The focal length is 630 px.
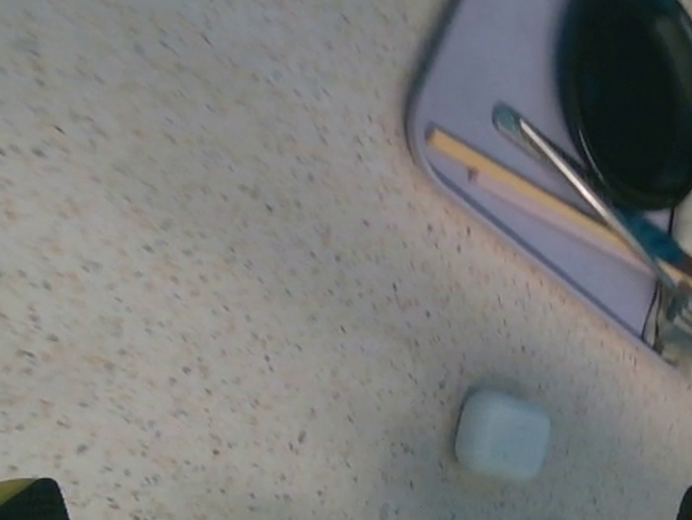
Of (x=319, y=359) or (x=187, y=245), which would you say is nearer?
(x=187, y=245)

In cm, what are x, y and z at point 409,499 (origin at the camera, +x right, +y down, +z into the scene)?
(3.3, 12.4, 31.8)

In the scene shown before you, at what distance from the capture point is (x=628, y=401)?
412mm

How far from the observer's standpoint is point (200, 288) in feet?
0.869

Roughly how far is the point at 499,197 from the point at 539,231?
38mm

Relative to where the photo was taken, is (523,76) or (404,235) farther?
(523,76)

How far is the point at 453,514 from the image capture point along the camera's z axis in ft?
1.090

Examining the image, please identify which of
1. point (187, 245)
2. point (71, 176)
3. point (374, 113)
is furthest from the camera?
point (374, 113)

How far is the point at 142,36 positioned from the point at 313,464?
0.200 metres

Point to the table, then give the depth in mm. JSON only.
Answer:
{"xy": [87, 221], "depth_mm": 243}

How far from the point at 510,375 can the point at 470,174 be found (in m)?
0.118

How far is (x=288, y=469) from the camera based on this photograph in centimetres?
28.4

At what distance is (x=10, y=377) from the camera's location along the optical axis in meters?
0.228

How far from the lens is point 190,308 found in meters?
0.263

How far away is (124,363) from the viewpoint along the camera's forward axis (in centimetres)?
24.8

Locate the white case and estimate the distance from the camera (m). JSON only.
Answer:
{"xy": [502, 433], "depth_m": 0.325}

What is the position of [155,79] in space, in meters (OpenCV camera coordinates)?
(-0.077, -0.073, 0.258)

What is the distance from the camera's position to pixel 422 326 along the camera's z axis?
0.325 m
